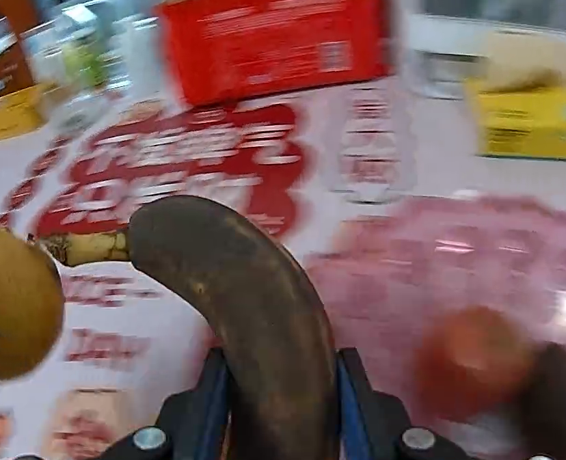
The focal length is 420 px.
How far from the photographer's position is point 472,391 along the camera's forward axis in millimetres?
196

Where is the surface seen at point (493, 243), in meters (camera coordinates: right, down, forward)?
(0.147, 0.008, 0.265)

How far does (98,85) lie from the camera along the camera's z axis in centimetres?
64.1

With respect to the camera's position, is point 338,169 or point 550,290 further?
point 338,169

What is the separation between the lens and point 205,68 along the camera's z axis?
1.649ft

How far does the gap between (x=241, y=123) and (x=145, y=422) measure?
0.363 m

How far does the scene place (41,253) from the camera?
0.130 m

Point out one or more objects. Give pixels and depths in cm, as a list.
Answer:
- brown overripe banana (260, 361): 9.7 cm
- red fruit (476, 361): 19.9 cm
- dark brown fruit (561, 398): 17.7 cm

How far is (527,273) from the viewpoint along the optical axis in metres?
0.256

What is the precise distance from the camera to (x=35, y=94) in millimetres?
618

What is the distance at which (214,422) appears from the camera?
84 mm

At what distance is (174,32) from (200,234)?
0.443 m

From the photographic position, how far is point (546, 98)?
1.178 ft

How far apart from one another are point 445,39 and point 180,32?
31.5 cm

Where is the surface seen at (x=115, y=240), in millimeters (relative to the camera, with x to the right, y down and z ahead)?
(-61, 3, 144)

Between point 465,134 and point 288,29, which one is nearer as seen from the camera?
point 465,134

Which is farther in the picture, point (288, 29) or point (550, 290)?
point (288, 29)

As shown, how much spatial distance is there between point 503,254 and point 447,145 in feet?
0.624
